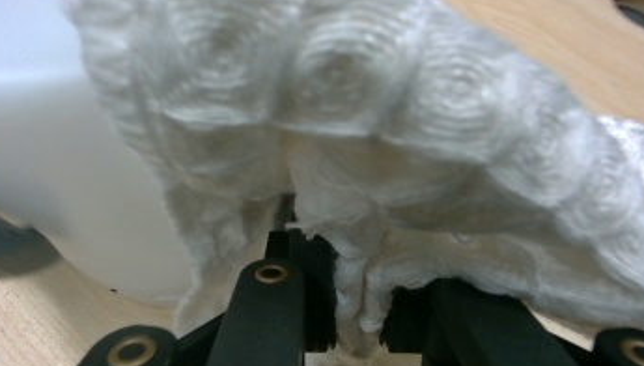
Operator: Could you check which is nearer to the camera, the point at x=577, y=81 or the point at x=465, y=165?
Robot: The point at x=465, y=165.
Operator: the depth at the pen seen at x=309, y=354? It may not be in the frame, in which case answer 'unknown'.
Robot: unknown
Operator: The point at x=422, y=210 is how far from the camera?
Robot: Around 6 centimetres.
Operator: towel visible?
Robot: Yes.
